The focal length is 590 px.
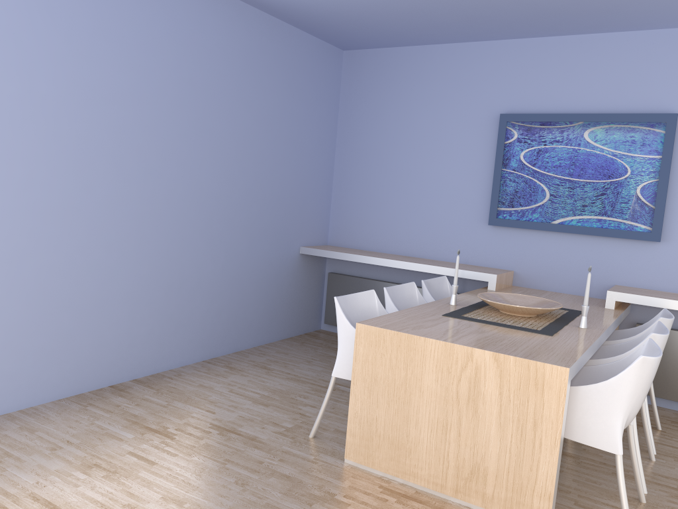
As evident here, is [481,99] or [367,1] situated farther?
[481,99]

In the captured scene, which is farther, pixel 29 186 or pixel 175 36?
pixel 175 36

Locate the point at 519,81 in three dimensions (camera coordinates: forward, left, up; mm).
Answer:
(4720, -1450, 1387)

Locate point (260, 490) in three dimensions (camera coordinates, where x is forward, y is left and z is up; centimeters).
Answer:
(262, 35, -105)

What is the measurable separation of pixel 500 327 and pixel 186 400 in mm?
1943

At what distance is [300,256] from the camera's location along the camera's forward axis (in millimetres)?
5379

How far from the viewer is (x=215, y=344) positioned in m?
4.56

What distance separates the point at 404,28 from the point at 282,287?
7.84 feet

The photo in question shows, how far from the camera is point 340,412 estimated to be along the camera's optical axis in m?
3.64

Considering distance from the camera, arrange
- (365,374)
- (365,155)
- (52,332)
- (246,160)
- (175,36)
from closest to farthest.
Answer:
(365,374), (52,332), (175,36), (246,160), (365,155)

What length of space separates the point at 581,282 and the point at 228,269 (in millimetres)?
2736

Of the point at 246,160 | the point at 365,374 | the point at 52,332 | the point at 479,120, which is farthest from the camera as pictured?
the point at 479,120

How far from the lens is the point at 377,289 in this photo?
17.7 ft

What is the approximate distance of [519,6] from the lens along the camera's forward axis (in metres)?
3.96

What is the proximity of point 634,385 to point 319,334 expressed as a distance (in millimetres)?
3506

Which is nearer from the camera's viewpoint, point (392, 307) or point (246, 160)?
point (392, 307)

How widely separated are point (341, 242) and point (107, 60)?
2803mm

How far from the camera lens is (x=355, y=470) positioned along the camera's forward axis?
9.48 feet

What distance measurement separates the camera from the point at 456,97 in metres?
5.00

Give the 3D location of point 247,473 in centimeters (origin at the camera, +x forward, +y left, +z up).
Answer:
(276, 43, -103)

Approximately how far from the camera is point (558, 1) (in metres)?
3.81

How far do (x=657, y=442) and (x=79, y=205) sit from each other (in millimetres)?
3750

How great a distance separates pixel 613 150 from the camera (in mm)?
4315
